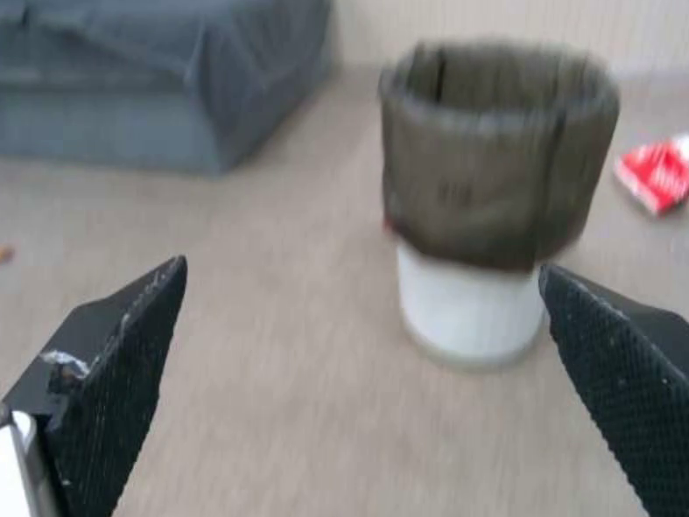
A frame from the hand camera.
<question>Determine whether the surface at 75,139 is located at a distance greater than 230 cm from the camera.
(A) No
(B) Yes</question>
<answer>A</answer>
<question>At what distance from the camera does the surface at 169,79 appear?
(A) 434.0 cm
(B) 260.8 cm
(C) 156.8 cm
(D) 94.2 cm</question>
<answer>D</answer>
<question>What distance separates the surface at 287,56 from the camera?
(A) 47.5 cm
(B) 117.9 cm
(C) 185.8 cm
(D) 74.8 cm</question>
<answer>B</answer>
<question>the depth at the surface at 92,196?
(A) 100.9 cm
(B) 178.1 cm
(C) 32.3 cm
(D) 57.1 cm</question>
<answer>A</answer>
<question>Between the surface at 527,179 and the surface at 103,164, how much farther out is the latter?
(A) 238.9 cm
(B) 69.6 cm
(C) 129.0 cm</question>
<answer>B</answer>
